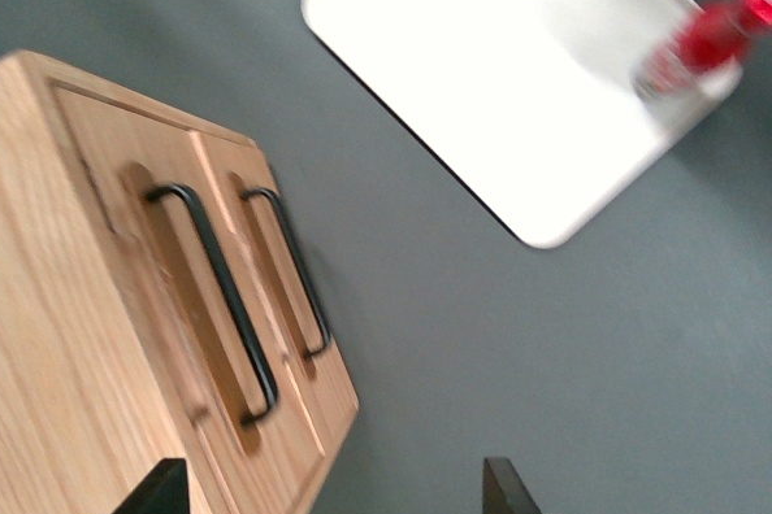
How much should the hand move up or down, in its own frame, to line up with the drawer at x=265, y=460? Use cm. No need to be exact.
Down 9 cm

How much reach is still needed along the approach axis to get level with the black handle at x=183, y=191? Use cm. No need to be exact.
17 cm

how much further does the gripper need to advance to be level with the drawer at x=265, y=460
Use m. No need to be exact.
0.19 m

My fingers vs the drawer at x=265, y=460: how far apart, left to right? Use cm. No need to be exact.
Left 6 cm

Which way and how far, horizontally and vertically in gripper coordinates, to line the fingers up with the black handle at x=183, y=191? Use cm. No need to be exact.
Left 10 cm, up 10 cm

